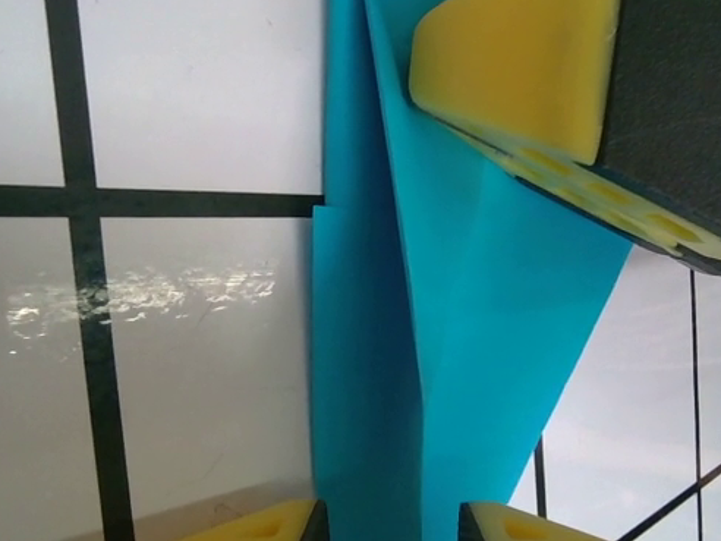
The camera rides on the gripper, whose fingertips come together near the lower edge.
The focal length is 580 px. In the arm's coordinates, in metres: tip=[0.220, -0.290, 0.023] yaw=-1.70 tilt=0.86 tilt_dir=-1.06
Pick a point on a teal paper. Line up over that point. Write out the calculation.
Teal paper: pixel (457, 308)
Spot straight below the gripper: (341, 506)
Gap right in the image ≈ 0.029 m
Gap up in the image ≈ 0.036 m
Image right, in the arm's axes = (cos(yaw), sin(yaw)) = (cos(-1.70), sin(-1.70)) = (-0.129, -0.992)
Image up, in the arm's axes = (-sin(yaw), cos(yaw)) = (0.992, -0.129)
Move = gap right · image right + gap up · image up = 0.029 · (-0.129, -0.992) + 0.036 · (0.992, -0.129) = (0.032, -0.033) m
New position = tip + move = (0.220, -0.290) + (0.032, -0.033) = (0.252, -0.323) m
Distance to move = √(0.032² + (-0.033)²) = 0.046 m
Already lined up (within 0.02 m)? 0.046 ≥ 0.02, so no
